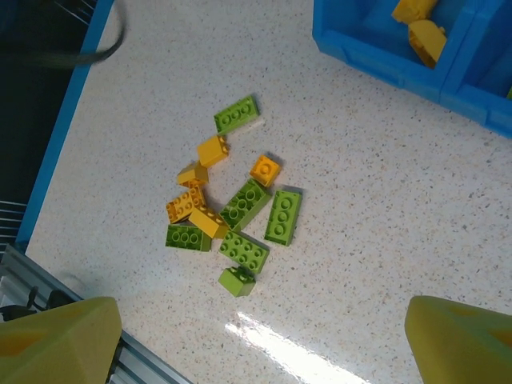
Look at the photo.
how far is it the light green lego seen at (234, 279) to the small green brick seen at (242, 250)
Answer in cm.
4.2 centimetres
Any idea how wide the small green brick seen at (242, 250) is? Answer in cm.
3.3 centimetres
